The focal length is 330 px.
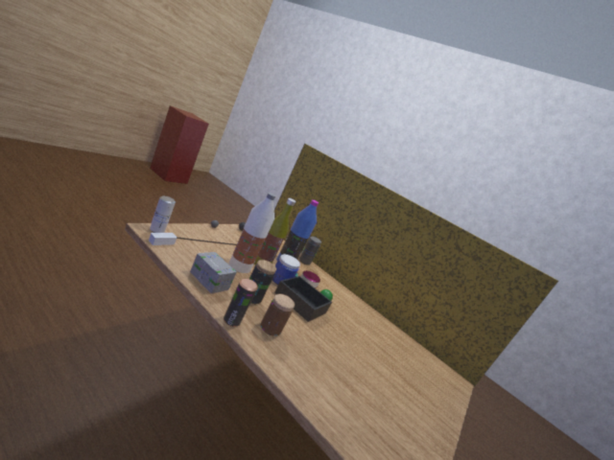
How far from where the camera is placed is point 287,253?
1.407 m

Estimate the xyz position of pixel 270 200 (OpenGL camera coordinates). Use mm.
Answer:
(-131, 103, -1150)

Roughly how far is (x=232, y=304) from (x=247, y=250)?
31.0 centimetres

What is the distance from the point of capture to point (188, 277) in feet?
3.399

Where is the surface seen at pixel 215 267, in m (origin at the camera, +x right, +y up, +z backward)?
(-0.286, -0.118, -1.015)

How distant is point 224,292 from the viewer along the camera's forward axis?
104.7 centimetres

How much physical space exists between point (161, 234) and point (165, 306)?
3.161 ft

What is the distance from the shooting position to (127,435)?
1222 mm

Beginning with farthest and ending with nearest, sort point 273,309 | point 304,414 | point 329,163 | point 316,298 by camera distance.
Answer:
point 329,163, point 316,298, point 273,309, point 304,414

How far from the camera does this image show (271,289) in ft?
3.929

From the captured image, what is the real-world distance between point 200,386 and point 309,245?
2.792 feet

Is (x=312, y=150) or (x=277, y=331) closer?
(x=277, y=331)

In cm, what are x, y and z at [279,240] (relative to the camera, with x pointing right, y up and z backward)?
(-10.7, -4.0, -127.7)

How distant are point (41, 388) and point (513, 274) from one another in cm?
182.2

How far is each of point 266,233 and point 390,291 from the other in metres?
0.643

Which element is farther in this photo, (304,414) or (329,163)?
(329,163)

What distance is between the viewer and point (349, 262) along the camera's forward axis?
1558 millimetres

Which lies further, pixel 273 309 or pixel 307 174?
pixel 307 174

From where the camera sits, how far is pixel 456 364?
1306 millimetres

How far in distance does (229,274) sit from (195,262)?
12.5 cm

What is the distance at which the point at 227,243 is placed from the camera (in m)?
1.367

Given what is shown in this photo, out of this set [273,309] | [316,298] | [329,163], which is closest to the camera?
[273,309]

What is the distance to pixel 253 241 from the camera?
1.168 m
